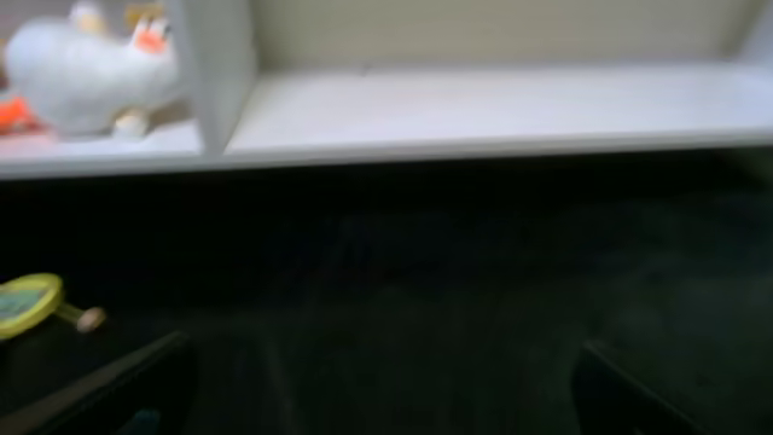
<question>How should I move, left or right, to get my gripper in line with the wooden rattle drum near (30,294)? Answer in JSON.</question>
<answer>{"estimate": "left"}</answer>
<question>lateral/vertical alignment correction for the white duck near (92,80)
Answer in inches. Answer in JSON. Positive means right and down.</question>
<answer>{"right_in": -7.8, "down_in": -1.3}</answer>
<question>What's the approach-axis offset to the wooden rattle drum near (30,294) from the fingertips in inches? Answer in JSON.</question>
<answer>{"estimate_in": 5.7}</answer>
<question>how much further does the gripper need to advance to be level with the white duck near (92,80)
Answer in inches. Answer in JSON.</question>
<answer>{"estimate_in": 7.7}</answer>
